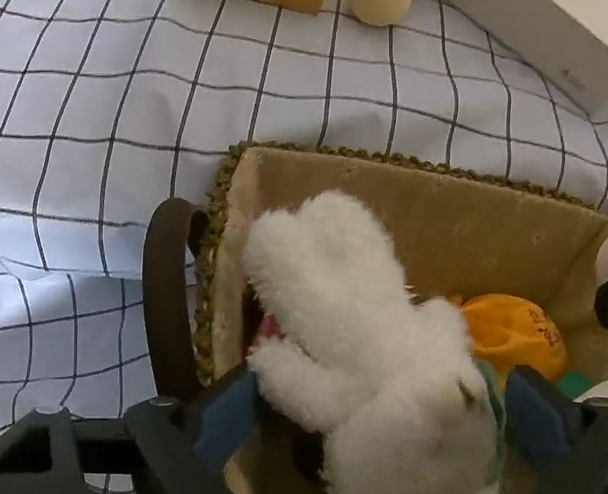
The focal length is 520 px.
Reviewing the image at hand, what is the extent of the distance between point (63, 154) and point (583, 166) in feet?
0.934

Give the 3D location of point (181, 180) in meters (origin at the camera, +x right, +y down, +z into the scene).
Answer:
(-0.058, -0.031, 0.239)

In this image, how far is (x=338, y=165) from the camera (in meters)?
0.243

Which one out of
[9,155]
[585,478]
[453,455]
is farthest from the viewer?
[9,155]

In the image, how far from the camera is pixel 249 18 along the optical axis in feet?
0.940

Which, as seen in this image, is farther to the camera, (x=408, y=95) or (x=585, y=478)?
(x=408, y=95)

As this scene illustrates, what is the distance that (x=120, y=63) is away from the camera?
256mm

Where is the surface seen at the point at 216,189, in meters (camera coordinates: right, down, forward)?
(-0.036, -0.023, 0.209)

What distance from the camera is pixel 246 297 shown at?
19.8 centimetres

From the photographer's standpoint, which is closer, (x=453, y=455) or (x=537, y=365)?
(x=453, y=455)

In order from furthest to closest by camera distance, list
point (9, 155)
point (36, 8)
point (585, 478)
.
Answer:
point (36, 8)
point (9, 155)
point (585, 478)

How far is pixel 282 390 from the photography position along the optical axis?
0.438 ft

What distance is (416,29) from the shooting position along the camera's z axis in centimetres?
30.7

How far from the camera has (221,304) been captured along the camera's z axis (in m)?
0.175

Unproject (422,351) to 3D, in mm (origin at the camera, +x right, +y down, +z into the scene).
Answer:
(31, 28, 134)

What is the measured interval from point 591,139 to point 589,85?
37 mm

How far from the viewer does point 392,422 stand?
123mm

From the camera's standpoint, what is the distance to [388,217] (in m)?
0.260

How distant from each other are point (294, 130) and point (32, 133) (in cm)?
13.6

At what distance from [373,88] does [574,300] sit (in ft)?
0.570

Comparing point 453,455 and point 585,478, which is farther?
point 453,455

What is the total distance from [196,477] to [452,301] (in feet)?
0.794
